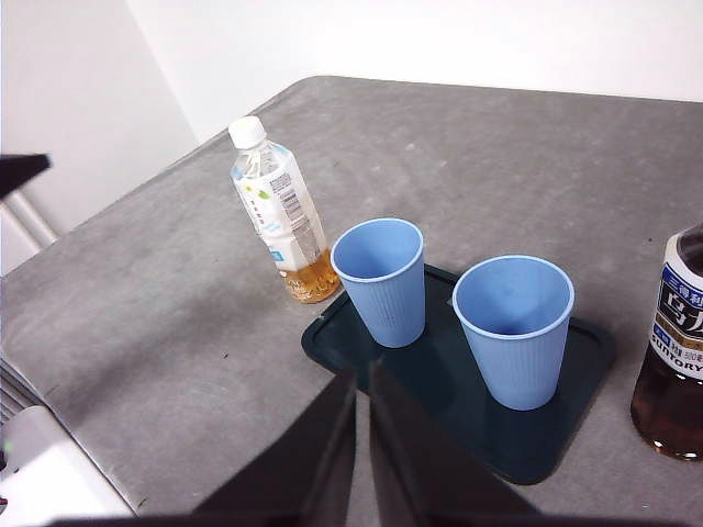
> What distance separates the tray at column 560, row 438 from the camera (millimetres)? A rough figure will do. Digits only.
378
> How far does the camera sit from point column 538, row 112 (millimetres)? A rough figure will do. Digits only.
734
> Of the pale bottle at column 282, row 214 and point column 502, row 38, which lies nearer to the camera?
pale bottle at column 282, row 214
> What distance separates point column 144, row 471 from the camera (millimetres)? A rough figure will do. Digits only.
454
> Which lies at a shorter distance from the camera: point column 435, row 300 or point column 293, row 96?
point column 435, row 300
